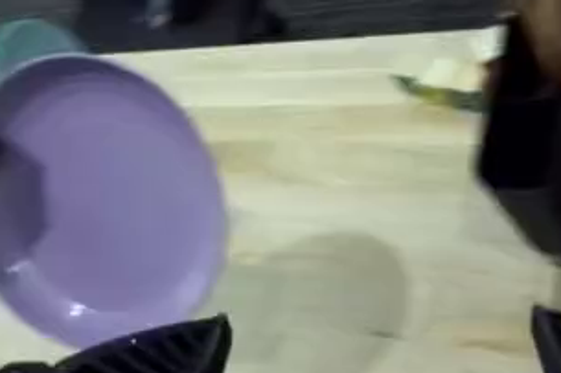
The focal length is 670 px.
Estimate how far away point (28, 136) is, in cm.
40.3
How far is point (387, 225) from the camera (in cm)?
59.1
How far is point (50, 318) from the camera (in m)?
0.414
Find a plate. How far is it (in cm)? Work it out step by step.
Position in the image: (109, 217)
Edge pixels: (12, 309), (150, 81)
Apparent span = sqrt((150 - 12)**2 + (309 - 81)**2) = 267 px
Actual span ~ 16.6 cm
Distance from the camera = focal length * actual span / apparent span = 670 * 16.6 / 267 = 41.7 cm
